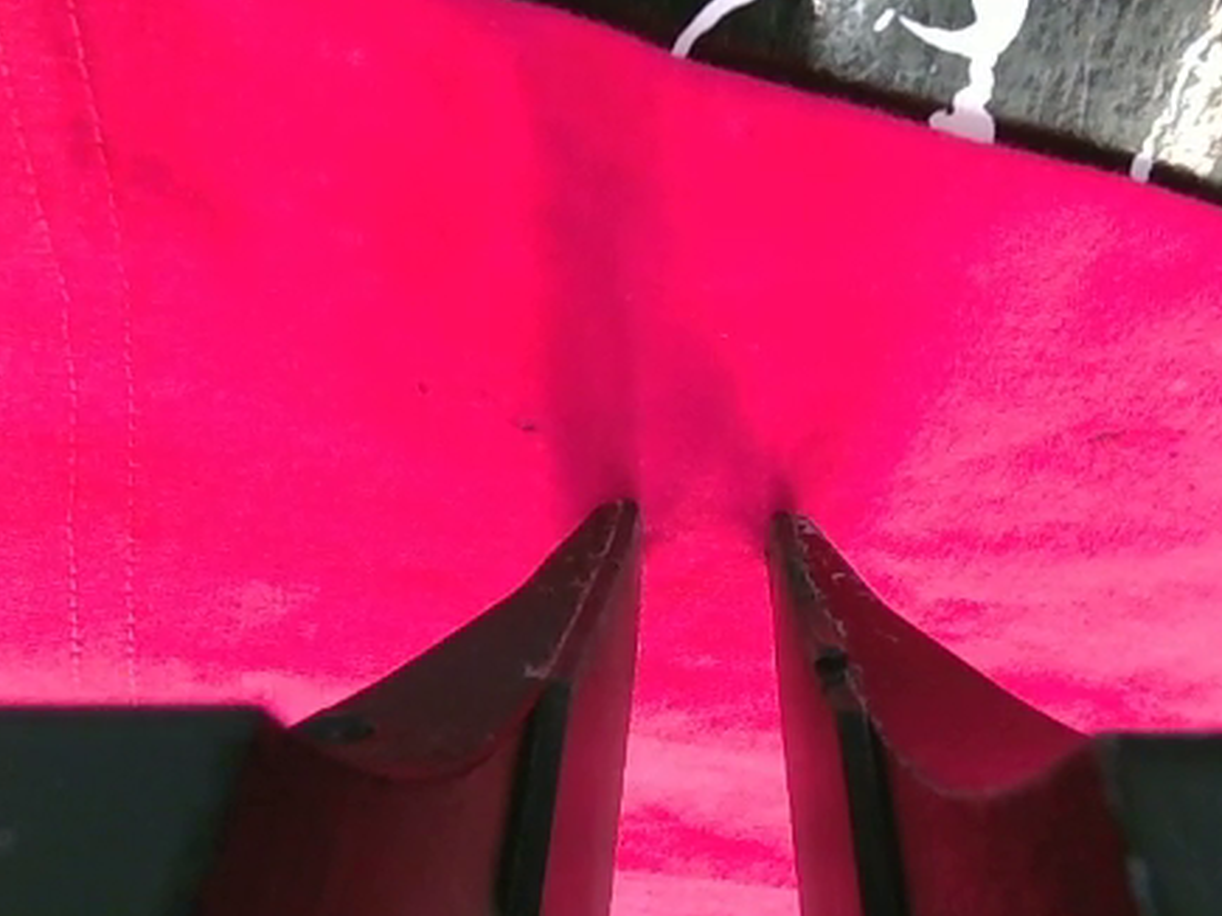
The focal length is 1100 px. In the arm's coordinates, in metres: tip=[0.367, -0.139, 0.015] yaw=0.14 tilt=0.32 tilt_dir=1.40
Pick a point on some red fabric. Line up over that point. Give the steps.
Red fabric: pixel (268, 271)
Going straight down, the gripper lands at: (702, 526)
Error right in the picture ≈ -0.050 m
Error up in the picture ≈ 0.041 m
Picture right, in the arm's axes = (cos(yaw), sin(yaw)) = (cos(0.14), sin(0.14)) = (0.990, 0.140)
Picture up, in the arm's axes = (-sin(yaw), cos(yaw)) = (-0.140, 0.990)
Move = error right × picture right + error up × picture up = -0.050 × (0.990, 0.140) + 0.041 × (-0.140, 0.990) = (-0.055, 0.034) m
Goal = tip + move = (0.367, -0.139) + (-0.055, 0.034) = (0.312, -0.105) m
Length of the move = √((-0.055)² + 0.034²) = 0.065 m
Lined up already (within 0.02 m)? 0.065 ≥ 0.02, so no
